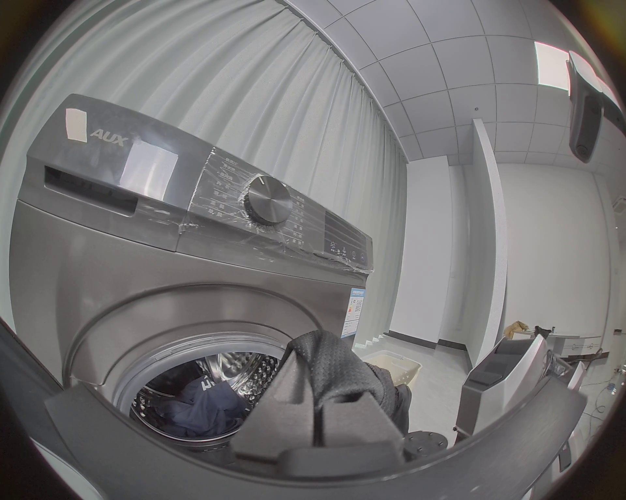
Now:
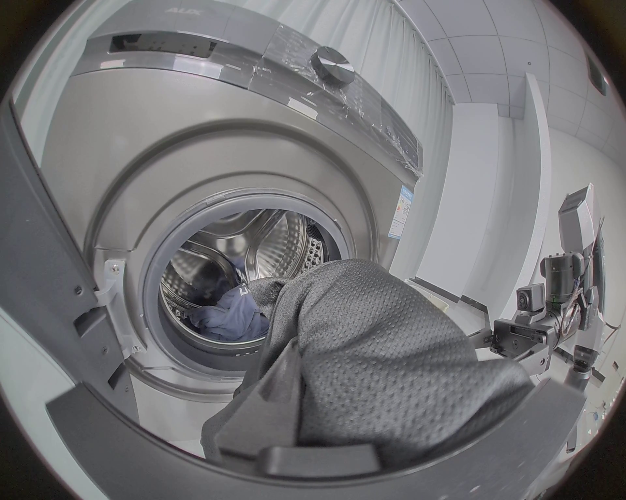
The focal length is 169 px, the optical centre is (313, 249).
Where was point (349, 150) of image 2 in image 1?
[289, 283]
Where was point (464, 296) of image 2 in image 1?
[441, 340]
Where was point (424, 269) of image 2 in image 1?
[397, 321]
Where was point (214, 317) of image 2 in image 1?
[179, 413]
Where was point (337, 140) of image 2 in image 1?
[276, 278]
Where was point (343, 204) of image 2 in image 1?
[288, 328]
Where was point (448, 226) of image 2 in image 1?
[413, 277]
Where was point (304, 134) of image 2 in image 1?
[240, 283]
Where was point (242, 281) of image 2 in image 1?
[204, 373]
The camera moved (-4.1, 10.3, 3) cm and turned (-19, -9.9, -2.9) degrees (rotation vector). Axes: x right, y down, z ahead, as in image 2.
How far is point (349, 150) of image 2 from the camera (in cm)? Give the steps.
Match in image 1: (289, 283)
Lens distortion: too large to triangulate
Depth ≈ 20.6 cm
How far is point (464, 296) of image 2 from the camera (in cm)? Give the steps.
Match in image 1: (441, 340)
Lens distortion: too large to triangulate
Depth ≈ 175.5 cm
